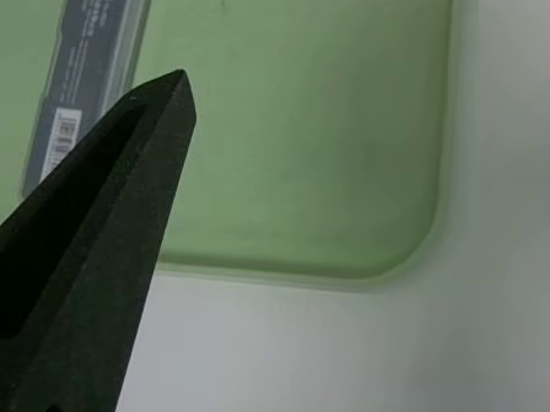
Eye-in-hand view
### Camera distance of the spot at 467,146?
29.9 cm

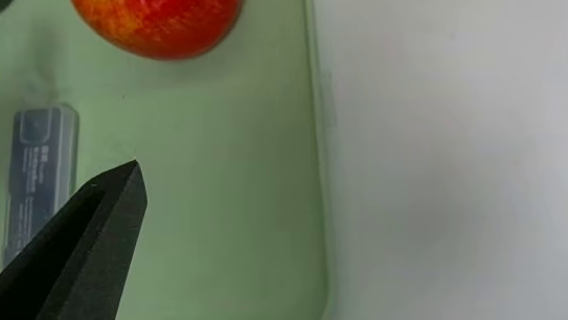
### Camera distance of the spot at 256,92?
36.0 cm

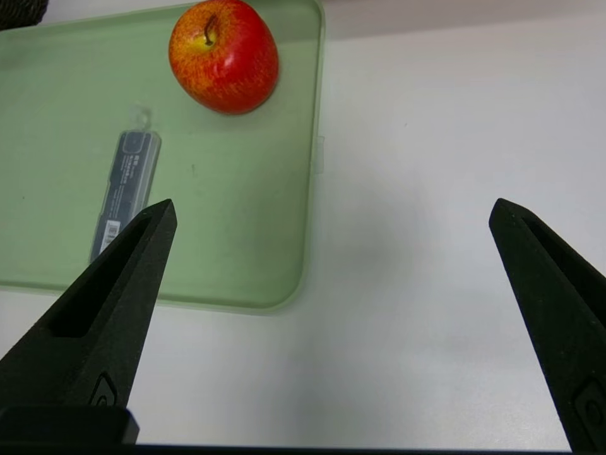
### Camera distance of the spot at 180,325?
32.3 cm

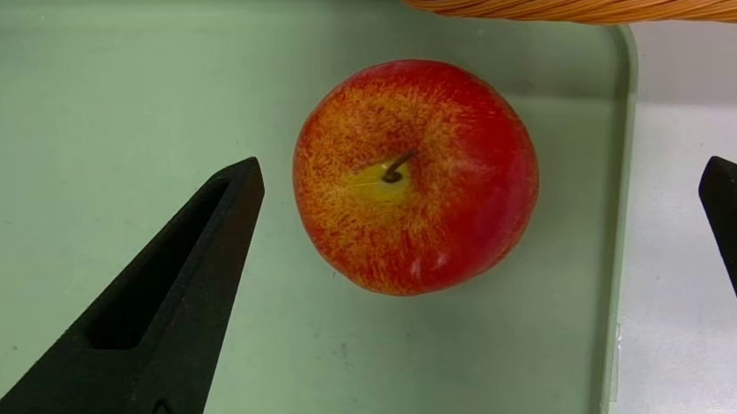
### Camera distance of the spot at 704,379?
19.9 cm

